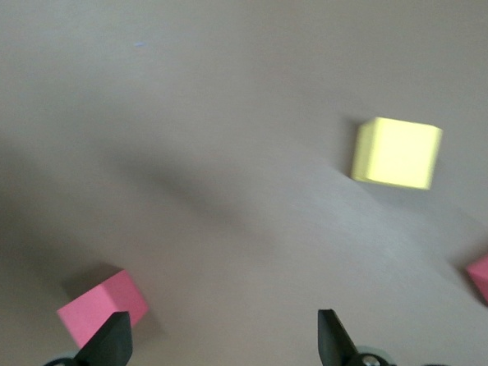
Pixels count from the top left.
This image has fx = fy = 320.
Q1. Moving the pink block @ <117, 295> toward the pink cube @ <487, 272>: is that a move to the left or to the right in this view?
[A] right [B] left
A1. A

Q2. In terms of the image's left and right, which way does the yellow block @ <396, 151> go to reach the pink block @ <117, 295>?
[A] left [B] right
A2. A

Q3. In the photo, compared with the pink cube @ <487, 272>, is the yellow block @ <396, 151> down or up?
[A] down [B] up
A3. B

